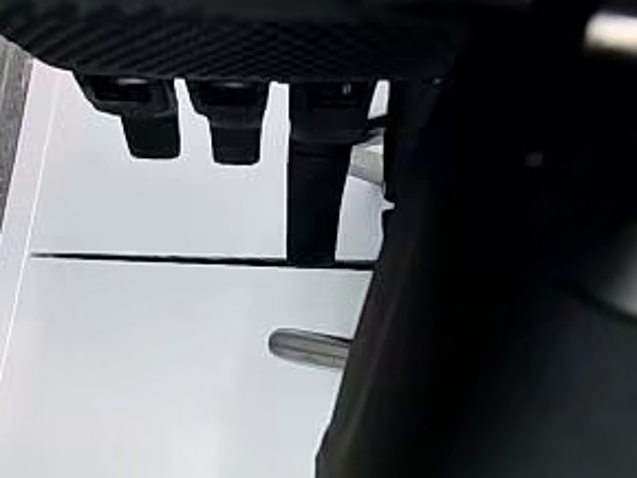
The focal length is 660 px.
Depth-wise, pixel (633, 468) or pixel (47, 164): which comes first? Pixel (633, 468).
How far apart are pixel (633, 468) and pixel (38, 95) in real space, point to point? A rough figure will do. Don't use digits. Sixty centimetres.
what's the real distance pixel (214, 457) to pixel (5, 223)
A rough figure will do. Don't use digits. Forty-one centimetres.
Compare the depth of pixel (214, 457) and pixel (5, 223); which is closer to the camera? Pixel (214, 457).
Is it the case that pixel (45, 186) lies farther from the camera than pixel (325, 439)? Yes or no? Yes.
